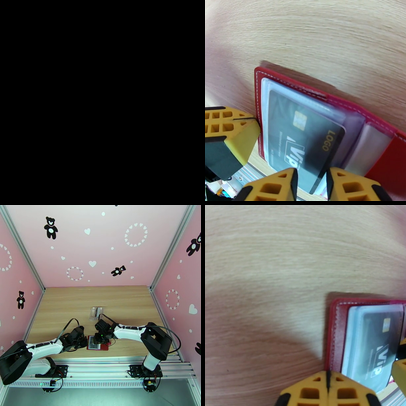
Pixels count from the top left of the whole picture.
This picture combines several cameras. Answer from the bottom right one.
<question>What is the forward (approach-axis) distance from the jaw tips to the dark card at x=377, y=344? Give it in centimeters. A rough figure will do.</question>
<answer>2 cm</answer>
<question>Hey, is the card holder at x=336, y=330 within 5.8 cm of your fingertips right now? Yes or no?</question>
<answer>yes</answer>
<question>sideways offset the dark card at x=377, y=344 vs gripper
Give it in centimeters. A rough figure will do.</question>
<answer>right by 4 cm</answer>
